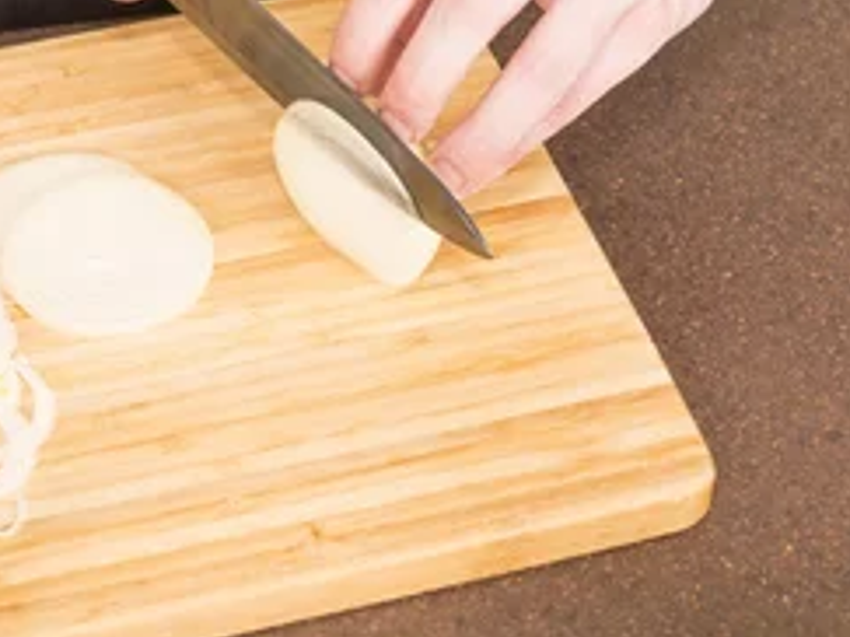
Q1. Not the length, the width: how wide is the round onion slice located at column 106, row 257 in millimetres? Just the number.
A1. 65

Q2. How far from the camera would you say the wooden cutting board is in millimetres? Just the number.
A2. 1010

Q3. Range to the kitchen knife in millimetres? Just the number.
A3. 1046

